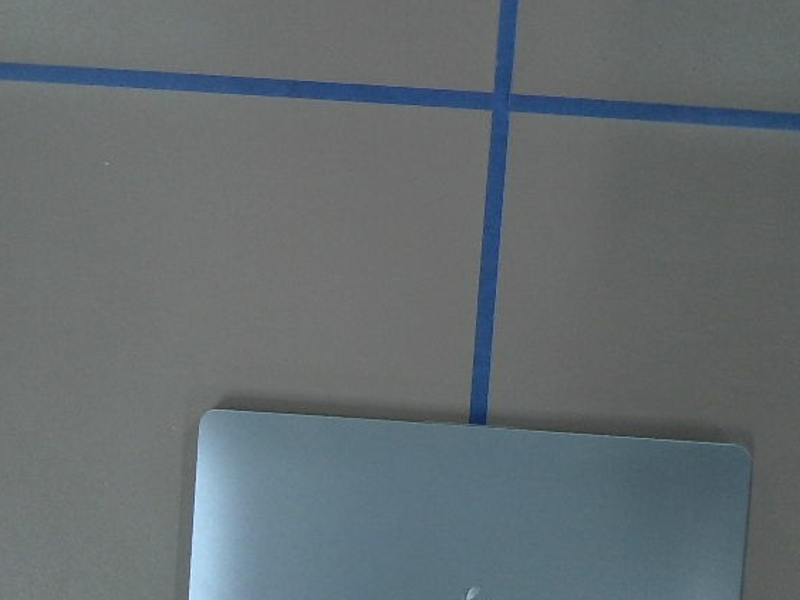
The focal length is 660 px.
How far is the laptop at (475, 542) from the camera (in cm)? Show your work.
True span ≈ 30.5 cm
Edge pixels: (194, 526), (742, 558)
Span in pixels = √((742 - 194)² + (558 - 526)²) = 549 px
Distance = focal length × true span / span in pixels = 660 × 30.5 / 549 = 36.7 cm
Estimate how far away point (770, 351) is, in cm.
37.2
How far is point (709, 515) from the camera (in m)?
0.364
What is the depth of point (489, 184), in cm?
37.4
